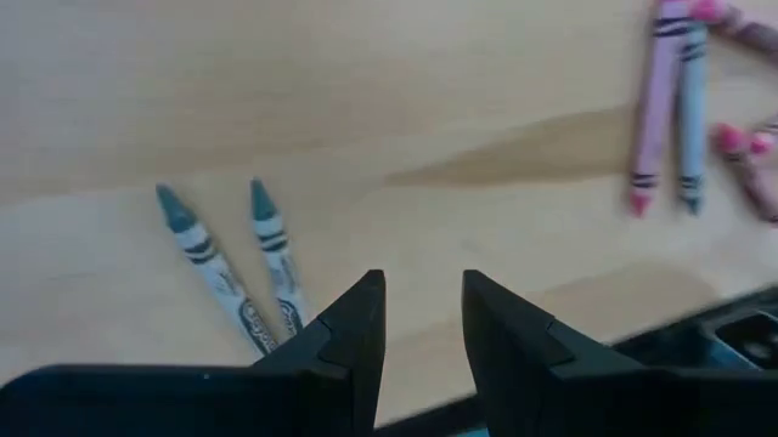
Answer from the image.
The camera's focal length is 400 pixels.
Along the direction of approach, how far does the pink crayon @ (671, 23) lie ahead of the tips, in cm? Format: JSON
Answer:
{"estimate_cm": 6.8}
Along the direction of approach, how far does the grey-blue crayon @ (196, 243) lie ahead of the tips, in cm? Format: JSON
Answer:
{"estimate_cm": 2.2}
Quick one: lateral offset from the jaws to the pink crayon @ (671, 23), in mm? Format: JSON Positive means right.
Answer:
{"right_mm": 96}
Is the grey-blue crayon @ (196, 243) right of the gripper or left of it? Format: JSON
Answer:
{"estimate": "left"}
